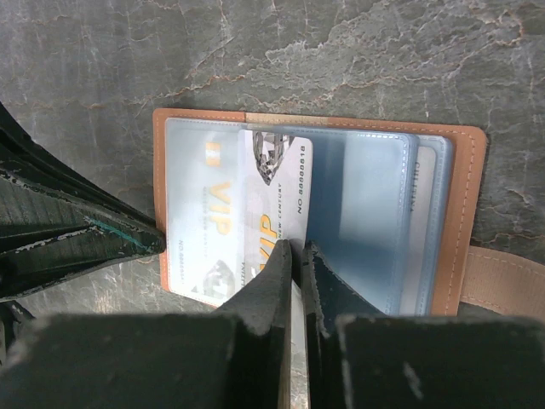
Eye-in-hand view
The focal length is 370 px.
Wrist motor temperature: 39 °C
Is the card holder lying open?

Yes, it is open with its clear sleeves showing.

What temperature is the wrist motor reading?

39 °C

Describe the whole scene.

A brown card holder with clear sleeves lies open on a dark grey, stone-patterned surface. Black gripper fingers reach in from the bottom and left, with the tips of one pair at a pale card printed with gold lettering and a diamond picture.

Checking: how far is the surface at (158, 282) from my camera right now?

About 233 millimetres.

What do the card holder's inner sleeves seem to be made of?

Clear, flexible plastic

